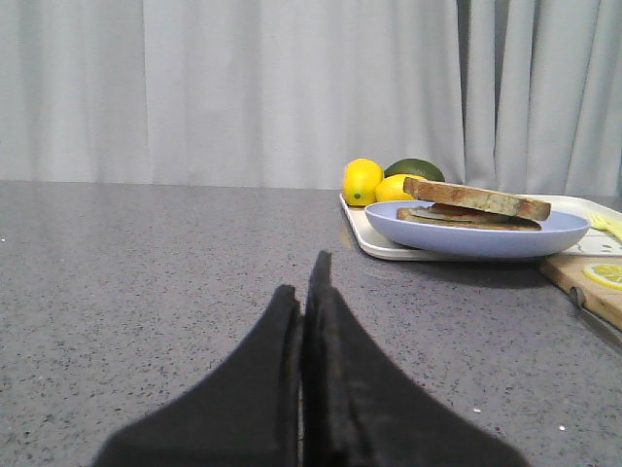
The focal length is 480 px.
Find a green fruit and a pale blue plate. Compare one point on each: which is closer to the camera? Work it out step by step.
Green fruit: pixel (426, 169), depth ≈ 66.8 cm
Pale blue plate: pixel (556, 233), depth ≈ 41.0 cm
Depths: 41.0 < 66.8
Answer: pale blue plate
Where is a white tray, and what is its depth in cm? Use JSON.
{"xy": [597, 243], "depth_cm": 56.1}
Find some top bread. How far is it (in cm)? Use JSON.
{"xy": [484, 199], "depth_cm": 46.4}
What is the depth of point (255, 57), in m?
0.743
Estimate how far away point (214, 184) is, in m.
0.800
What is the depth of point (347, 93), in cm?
76.6
